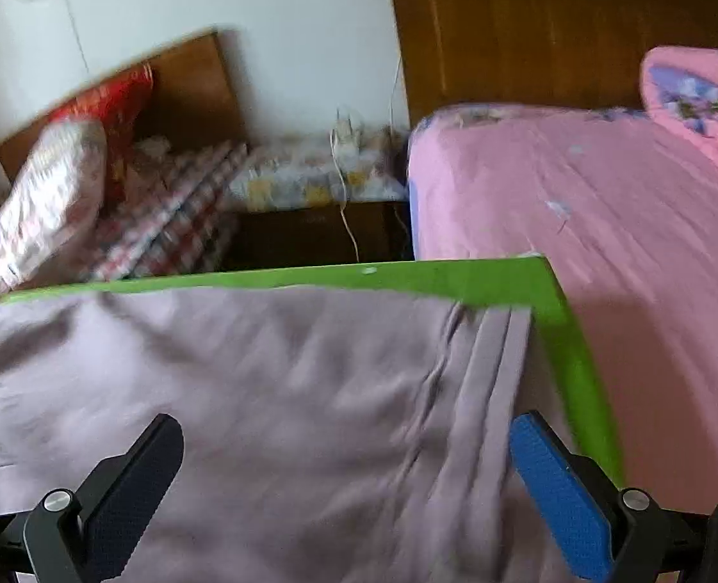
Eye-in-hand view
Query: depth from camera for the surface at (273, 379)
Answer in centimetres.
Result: approximately 26 centimetres
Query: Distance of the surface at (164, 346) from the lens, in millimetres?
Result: approximately 307 millimetres
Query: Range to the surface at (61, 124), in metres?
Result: approximately 1.06 metres
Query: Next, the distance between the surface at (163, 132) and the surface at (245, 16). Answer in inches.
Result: approximately 22 inches
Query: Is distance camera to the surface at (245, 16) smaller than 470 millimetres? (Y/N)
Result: N
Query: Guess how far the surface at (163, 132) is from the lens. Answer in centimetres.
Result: approximately 133 centimetres
